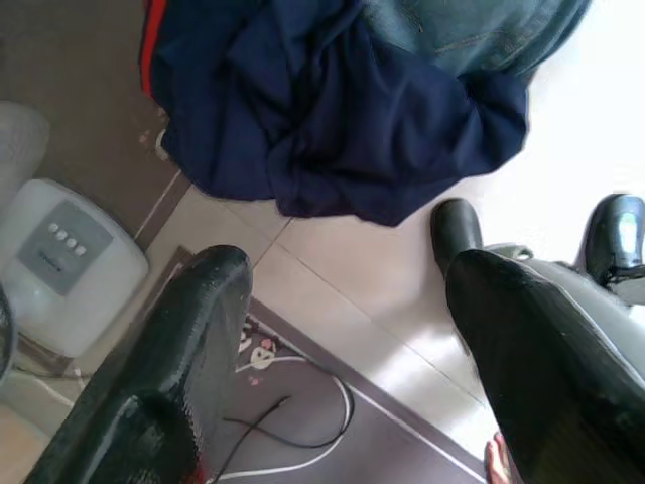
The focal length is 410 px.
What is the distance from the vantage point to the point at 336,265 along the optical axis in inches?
26.31

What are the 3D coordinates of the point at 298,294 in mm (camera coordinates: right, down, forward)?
(-49, 89, 682)

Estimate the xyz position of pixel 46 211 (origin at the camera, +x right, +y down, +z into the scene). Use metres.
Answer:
(-0.438, -0.048, 0.626)

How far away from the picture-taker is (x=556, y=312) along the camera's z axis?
0.218 feet

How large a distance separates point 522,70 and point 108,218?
0.624 meters

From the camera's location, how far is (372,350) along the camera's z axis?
2.248 feet

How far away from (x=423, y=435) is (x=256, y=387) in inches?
11.79

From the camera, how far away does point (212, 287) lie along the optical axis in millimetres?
73

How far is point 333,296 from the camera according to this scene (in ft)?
2.217

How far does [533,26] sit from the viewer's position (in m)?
0.275

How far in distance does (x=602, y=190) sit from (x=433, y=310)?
0.306 metres

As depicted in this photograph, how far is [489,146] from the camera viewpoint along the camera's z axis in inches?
12.30

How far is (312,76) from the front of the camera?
27.6 cm

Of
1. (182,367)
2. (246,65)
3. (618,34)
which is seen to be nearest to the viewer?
(182,367)

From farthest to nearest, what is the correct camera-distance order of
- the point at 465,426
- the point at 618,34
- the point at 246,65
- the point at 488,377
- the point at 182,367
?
1. the point at 465,426
2. the point at 618,34
3. the point at 246,65
4. the point at 488,377
5. the point at 182,367

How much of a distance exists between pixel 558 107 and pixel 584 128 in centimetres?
4.8

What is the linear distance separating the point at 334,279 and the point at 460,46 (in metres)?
0.447

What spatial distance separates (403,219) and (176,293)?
0.996 feet

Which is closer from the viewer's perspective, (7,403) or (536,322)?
(536,322)

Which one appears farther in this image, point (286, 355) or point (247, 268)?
point (286, 355)

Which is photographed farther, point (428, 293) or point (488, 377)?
point (428, 293)

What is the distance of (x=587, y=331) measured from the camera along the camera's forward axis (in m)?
0.063

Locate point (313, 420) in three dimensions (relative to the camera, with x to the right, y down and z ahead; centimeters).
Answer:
(-2.4, 31.0, 70.1)
